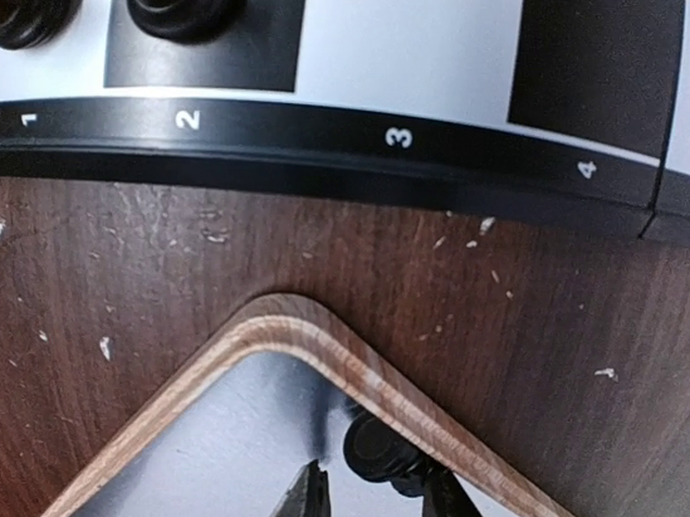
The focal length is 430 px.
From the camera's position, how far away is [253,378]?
3.57 inches

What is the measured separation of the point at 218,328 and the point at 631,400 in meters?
0.111

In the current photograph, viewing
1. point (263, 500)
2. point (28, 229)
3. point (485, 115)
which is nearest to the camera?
point (485, 115)

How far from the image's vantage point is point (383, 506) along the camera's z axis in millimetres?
107

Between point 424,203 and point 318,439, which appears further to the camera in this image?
point 318,439

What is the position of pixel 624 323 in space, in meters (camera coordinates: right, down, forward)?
(0.068, 0.016, 0.089)

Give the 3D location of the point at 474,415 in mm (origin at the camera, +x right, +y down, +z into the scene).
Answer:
(31, 39, 97)

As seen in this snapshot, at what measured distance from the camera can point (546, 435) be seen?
0.100m

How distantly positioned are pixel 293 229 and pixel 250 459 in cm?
6.2

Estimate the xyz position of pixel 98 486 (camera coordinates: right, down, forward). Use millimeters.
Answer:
(-68, 61, 92)

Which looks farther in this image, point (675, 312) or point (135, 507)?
point (135, 507)

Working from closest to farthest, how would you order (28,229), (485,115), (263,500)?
(485,115) < (28,229) < (263,500)

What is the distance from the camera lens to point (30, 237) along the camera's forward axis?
82mm

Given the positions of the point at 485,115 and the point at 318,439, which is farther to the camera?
the point at 318,439

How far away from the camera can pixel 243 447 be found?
3.88 inches

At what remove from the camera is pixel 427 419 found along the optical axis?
79 millimetres

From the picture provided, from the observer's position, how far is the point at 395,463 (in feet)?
0.296

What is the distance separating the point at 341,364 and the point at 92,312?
0.200 feet

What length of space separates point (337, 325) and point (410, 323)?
0.017 metres

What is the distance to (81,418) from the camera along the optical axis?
10.0 centimetres

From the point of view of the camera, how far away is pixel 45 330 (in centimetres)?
9.0

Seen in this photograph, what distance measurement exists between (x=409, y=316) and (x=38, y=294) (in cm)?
8.9

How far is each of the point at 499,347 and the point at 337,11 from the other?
75 mm
